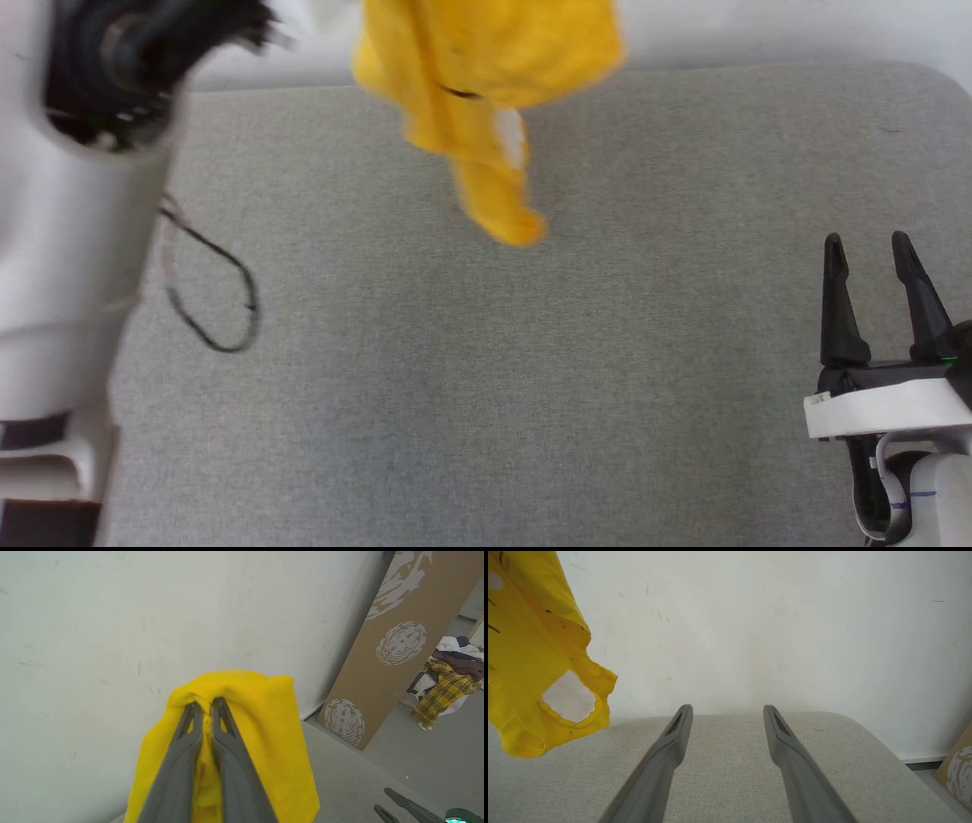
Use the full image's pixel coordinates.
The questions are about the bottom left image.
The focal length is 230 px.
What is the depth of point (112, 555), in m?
0.279
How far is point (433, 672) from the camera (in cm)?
106.1
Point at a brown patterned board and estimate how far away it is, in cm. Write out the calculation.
Pixel: (402, 628)
Endpoints: (378, 593), (443, 634)
Apparent span = sqrt((443 - 378)^2 + (634 - 593)^2) = 77 px
Physical span ≈ 22.5 cm
Depth = focal length * physical span / apparent span = 230 * 22.5 / 77 = 67.2 cm
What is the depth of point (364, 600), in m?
0.814
